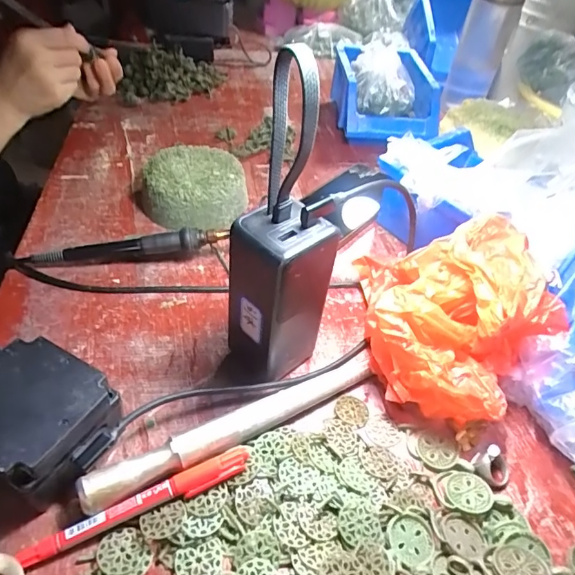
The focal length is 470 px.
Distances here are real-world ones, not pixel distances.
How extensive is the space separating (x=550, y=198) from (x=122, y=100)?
0.566 meters

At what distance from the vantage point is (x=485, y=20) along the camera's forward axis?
729mm

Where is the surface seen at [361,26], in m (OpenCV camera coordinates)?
(0.158, -0.557, 1.005)

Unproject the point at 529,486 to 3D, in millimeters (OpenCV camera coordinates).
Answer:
(166, 137, 323)

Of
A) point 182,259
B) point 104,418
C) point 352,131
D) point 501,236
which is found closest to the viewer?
point 104,418

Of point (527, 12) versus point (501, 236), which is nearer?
point (501, 236)

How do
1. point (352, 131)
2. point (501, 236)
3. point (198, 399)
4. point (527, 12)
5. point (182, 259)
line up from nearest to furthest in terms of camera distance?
point (198, 399), point (501, 236), point (182, 259), point (352, 131), point (527, 12)

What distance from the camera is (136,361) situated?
364mm

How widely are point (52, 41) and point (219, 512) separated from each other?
0.468 meters

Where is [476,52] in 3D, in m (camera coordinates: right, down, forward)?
(0.306, -0.380, 0.760)

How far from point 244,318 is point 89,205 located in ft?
0.897

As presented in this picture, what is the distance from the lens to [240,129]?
2.177ft

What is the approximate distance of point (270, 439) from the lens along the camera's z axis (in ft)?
1.041

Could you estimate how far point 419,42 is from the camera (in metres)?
0.849

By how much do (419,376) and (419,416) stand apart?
45mm

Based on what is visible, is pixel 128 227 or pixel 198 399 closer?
pixel 198 399

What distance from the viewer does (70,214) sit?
0.486m

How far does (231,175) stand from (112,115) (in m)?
0.273

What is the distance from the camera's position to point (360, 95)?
65.2 centimetres

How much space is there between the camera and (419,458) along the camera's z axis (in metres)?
0.327

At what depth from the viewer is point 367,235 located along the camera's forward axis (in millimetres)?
524

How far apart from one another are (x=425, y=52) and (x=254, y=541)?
0.821m

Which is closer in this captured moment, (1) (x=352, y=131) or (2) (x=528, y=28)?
(1) (x=352, y=131)
